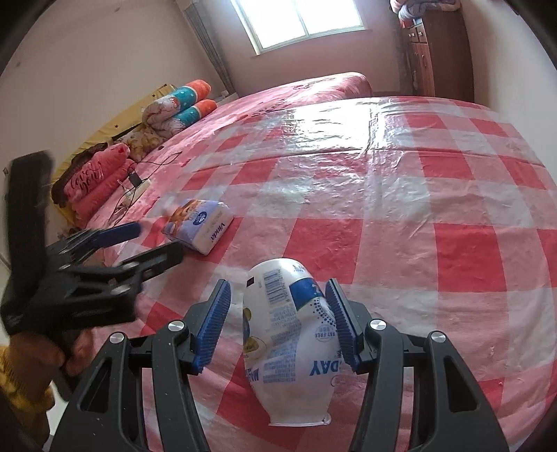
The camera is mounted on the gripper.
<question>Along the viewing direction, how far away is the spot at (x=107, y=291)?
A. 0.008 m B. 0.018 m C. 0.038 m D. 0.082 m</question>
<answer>D</answer>
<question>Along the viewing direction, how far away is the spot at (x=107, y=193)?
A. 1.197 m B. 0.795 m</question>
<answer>A</answer>
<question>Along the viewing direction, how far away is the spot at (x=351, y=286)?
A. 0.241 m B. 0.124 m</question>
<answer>B</answer>
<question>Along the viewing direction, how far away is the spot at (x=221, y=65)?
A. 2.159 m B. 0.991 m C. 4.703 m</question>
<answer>A</answer>
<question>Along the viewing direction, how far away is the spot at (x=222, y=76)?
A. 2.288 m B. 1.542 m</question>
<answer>A</answer>
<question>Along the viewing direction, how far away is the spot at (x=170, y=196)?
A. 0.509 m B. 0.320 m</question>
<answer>B</answer>
